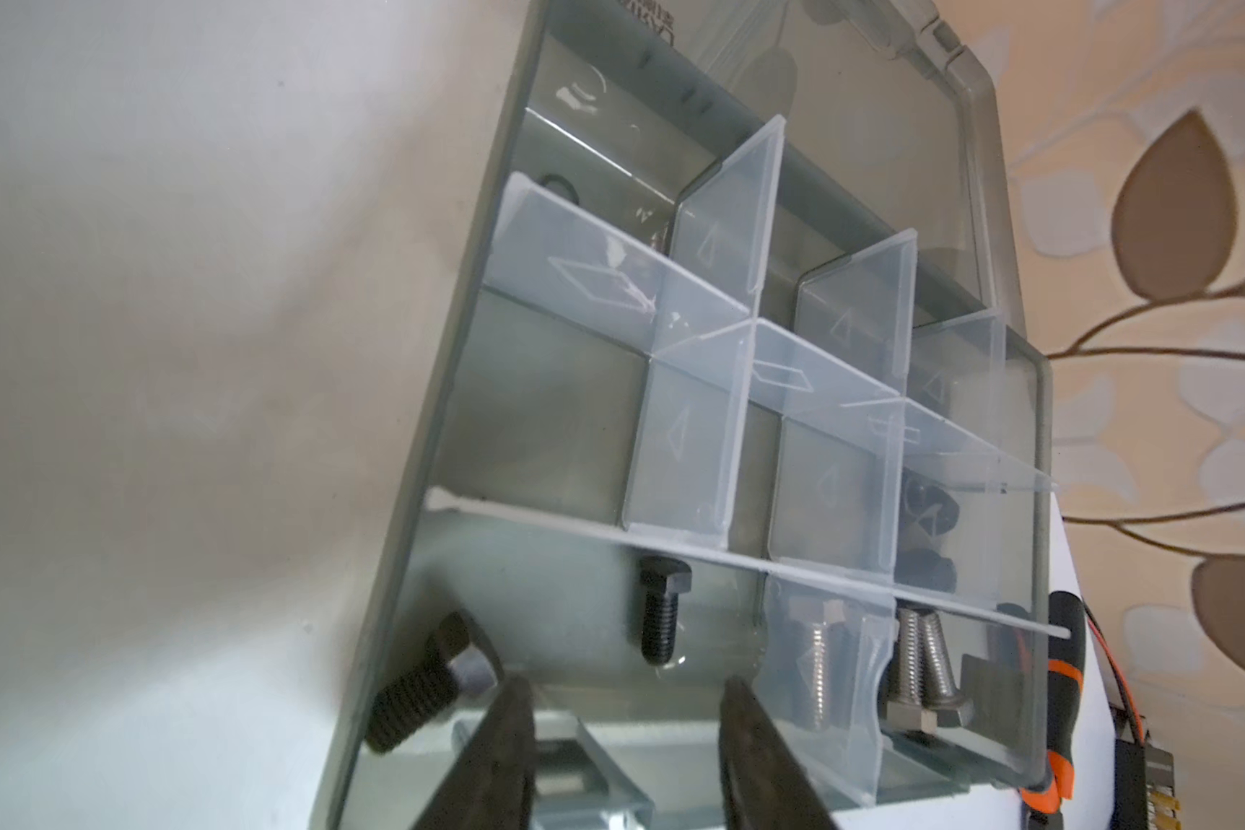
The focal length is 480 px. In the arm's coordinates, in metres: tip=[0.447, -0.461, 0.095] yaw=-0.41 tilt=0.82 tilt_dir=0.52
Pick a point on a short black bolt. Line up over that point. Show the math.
Short black bolt: pixel (418, 690)
Where the gripper would land: (510, 639)
Error right in the picture ≈ -0.028 m
Error up in the picture ≈ -0.006 m
Picture right, in the arm's axes = (cos(yaw), sin(yaw)) = (cos(-0.41), sin(-0.41)) = (0.917, -0.399)
Picture up, in the arm's axes = (-sin(yaw), cos(yaw)) = (0.399, 0.917)
Move = error right · picture right + error up · picture up = -0.028 · (0.917, -0.399) + (-0.006) · (0.399, 0.917) = (-0.028, 0.006) m
New position = tip + move = (0.447, -0.461) + (-0.028, 0.006) = (0.419, -0.455) m
Distance to move = √((-0.028)² + 0.006²) = 0.029 m
Lined up before the move (within 0.02 m)? 0.029 ≥ 0.02, so no
